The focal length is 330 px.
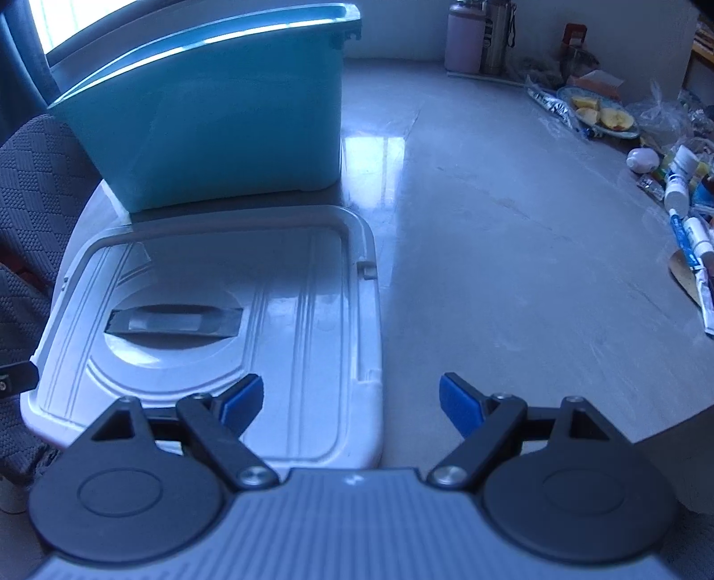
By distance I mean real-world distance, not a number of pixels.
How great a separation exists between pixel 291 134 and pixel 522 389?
270 mm

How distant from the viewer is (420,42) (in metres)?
0.605

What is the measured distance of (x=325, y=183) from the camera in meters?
0.316

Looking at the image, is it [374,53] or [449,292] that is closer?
[449,292]

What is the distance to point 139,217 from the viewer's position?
0.317 metres

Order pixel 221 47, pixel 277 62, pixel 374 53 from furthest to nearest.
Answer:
1. pixel 374 53
2. pixel 277 62
3. pixel 221 47

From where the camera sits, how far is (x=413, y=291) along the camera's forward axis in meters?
0.253

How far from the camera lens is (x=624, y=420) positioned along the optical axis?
0.587 feet

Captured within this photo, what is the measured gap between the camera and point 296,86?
216mm

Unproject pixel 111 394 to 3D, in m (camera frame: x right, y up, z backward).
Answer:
(-0.179, -0.071, -0.189)

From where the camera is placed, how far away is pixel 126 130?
0.221m

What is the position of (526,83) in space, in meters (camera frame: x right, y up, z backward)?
(0.360, 0.454, -0.525)

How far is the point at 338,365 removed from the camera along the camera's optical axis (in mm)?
203

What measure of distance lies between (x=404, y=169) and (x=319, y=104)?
0.141 meters

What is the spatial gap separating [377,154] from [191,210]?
22.0 centimetres

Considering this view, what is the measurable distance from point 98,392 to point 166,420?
0.607 feet

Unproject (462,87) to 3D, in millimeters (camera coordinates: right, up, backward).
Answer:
(203, 403, -522)

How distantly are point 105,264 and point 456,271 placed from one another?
33.3 centimetres

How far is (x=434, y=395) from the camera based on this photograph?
0.204 m

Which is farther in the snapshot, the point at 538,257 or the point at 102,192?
the point at 102,192

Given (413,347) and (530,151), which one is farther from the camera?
(530,151)

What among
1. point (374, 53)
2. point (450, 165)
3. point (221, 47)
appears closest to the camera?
point (221, 47)

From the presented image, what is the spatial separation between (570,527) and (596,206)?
415 mm
